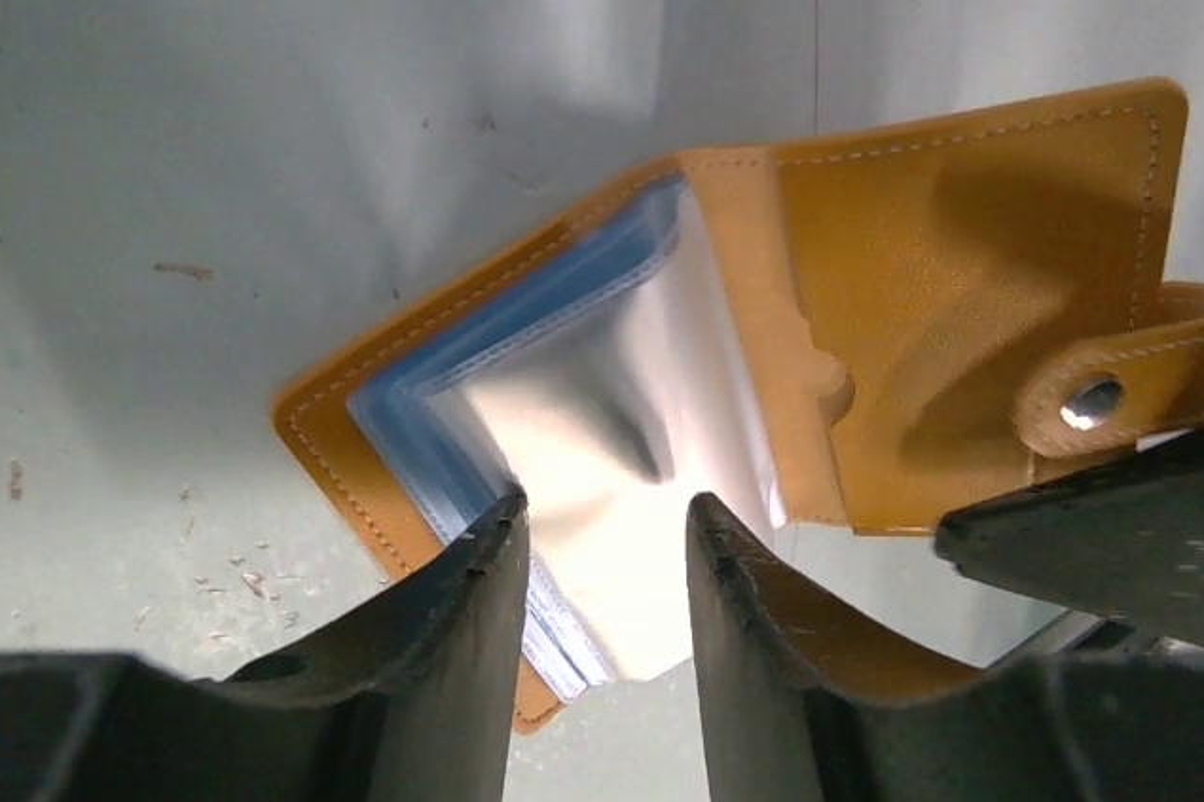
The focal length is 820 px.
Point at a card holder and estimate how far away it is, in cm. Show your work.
Position in the image: (890, 285)
Edges: (277, 424), (1188, 282)
Span in the image = sqrt((1188 - 277)^2 + (424 - 282)^2) = 922 px
Actual span: about 15.2 cm
Depth = focal length * actual span / span in the image = 820 * 15.2 / 922 = 13.5 cm
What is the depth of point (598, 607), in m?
0.172
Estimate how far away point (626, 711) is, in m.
0.214
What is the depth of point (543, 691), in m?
0.184
